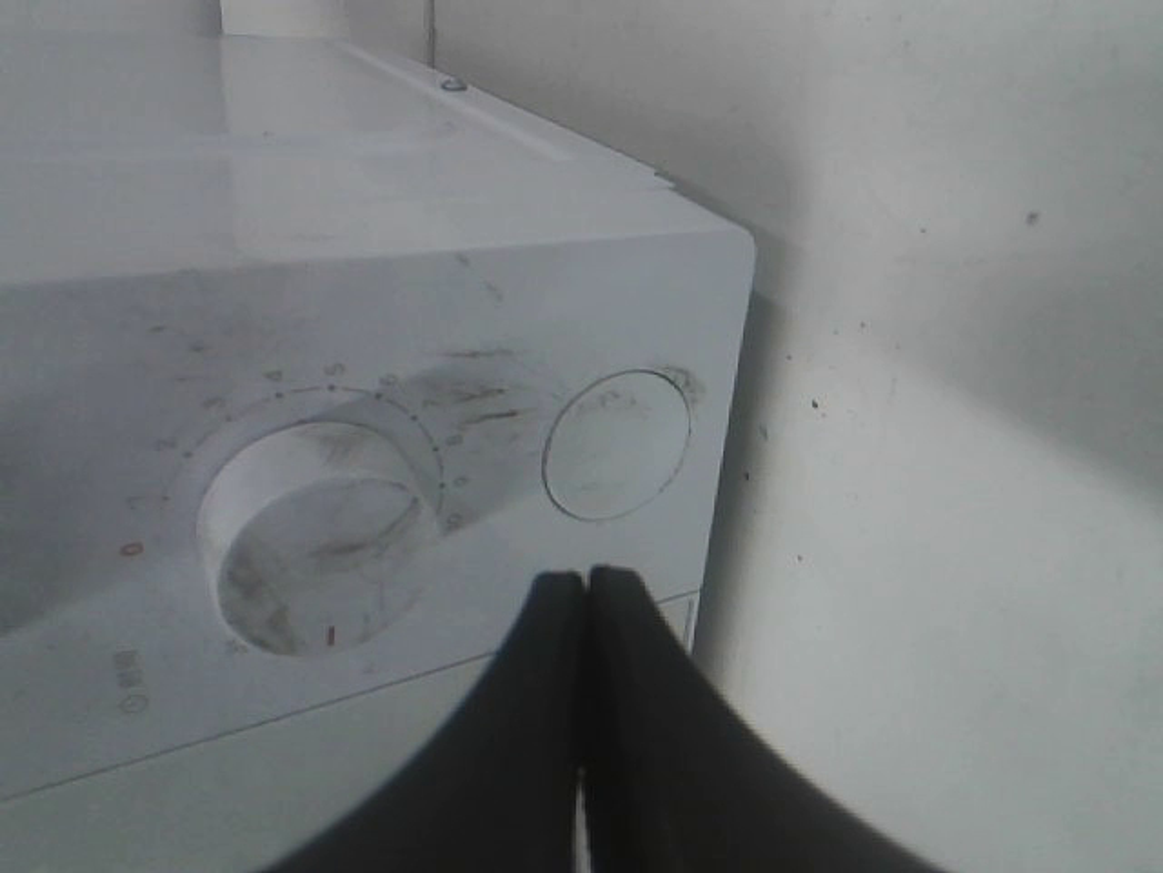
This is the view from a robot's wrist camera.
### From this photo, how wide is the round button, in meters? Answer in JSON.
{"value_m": 0.036}

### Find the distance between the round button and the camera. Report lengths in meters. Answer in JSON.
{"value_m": 0.191}

